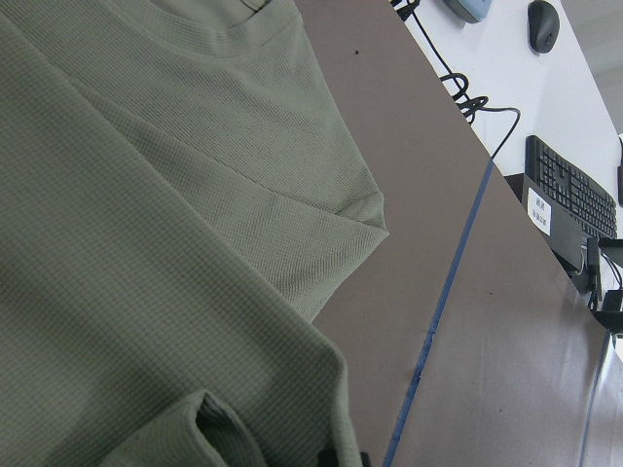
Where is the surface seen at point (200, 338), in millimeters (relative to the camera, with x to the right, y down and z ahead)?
(-47, 43, 189)

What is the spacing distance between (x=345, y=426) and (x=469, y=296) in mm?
335

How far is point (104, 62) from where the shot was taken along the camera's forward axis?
0.799 ft

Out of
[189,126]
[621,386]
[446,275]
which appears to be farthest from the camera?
[621,386]

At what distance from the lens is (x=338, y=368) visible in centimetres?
18.1

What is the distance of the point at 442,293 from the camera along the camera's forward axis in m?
0.435

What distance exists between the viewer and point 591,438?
2.141 feet

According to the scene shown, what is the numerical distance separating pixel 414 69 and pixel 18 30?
334 millimetres

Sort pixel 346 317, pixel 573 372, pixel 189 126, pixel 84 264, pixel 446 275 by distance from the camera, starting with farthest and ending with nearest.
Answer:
pixel 573 372 → pixel 446 275 → pixel 346 317 → pixel 189 126 → pixel 84 264

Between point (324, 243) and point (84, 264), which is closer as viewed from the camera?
point (84, 264)

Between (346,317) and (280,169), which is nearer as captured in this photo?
(280,169)

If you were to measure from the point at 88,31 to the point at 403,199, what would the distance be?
10.73 inches

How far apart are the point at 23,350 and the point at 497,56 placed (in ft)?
2.638

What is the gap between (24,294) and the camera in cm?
19.1

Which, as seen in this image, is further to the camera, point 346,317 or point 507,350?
point 507,350

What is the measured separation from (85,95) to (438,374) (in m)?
0.361

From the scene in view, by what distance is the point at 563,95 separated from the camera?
3.131 ft

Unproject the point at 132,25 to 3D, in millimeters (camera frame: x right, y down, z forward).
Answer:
(-101, -119, 256)

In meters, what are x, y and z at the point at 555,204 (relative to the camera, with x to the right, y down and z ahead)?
(0.392, -0.051, 0.729)

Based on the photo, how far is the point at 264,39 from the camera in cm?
31.7

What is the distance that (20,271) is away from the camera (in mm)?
189

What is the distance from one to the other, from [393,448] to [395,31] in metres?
0.368

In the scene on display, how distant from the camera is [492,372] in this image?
48.4cm
